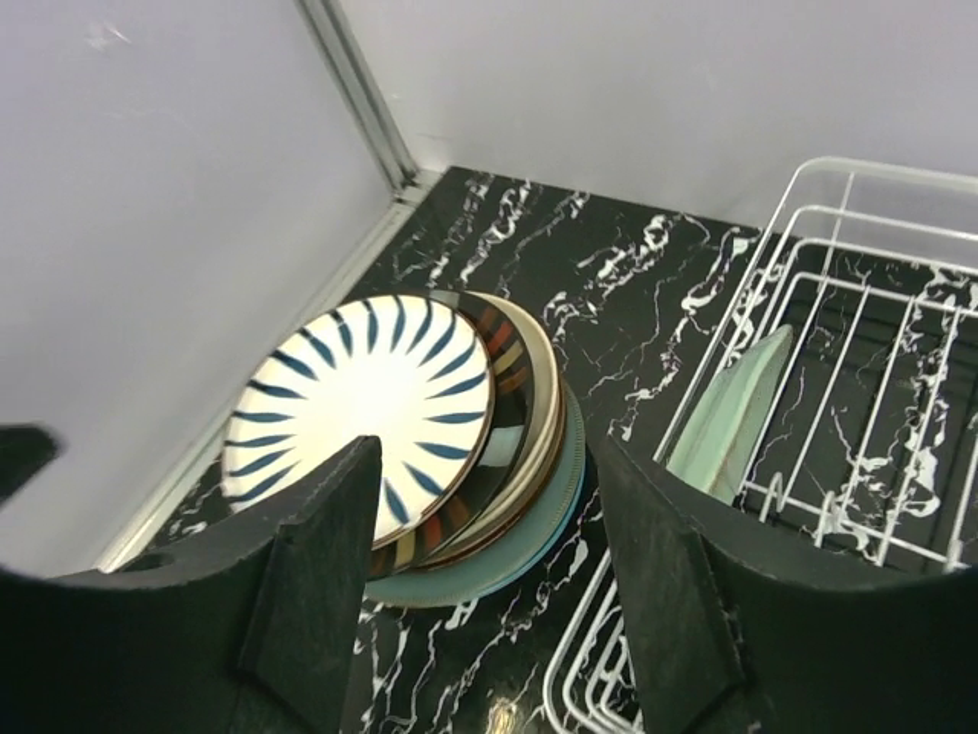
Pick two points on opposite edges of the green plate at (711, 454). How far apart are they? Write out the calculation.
True span ≈ 2.6 cm
Edge pixels: (708, 390), (764, 418)
Span in the image = √((764 - 708)² + (418 - 390)²) = 63 px
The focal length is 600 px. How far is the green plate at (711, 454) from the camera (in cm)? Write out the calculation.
Distance from the camera = focal length · true span / span in the image = 600 · 2.6 / 63 = 24.8 cm
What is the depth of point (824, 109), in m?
0.420
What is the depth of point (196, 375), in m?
0.622
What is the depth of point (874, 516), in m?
0.390
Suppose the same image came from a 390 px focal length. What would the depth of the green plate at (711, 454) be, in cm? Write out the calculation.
Distance from the camera = focal length · true span / span in the image = 390 · 2.6 / 63 = 16.1 cm
